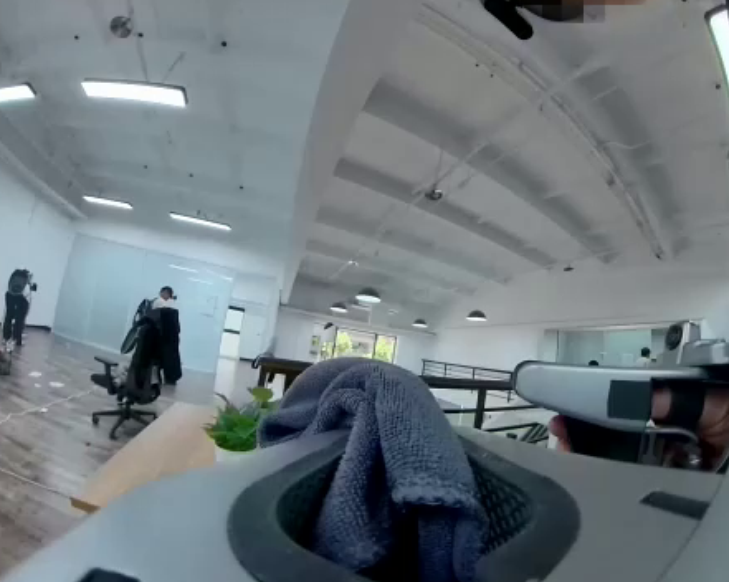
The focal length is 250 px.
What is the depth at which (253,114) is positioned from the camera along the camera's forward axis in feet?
8.776

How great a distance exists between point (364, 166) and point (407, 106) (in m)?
1.301

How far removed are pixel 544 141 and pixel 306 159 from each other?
2554 millimetres

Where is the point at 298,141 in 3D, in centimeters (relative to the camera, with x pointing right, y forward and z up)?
(-91.8, 309.5, 200.9)

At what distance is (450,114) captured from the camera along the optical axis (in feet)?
7.274

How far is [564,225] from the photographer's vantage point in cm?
320.7

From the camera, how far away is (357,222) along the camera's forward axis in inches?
197.86

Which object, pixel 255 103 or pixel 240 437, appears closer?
pixel 240 437

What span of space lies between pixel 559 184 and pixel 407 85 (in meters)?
2.336

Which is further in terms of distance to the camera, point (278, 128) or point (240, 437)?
point (278, 128)

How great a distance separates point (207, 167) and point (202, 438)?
15.088 feet

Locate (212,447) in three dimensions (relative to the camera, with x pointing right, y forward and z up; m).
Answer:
(-0.520, 0.687, -0.507)

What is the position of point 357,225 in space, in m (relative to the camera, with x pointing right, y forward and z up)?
(-0.146, 5.027, 1.333)

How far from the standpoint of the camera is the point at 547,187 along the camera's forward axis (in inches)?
108.98

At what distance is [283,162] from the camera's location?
140.90 inches

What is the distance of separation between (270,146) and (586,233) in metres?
5.252

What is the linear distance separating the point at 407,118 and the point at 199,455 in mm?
3038

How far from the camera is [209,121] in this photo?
9.082ft

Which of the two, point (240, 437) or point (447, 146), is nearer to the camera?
point (240, 437)

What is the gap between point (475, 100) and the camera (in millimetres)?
1958

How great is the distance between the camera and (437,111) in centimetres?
222.8
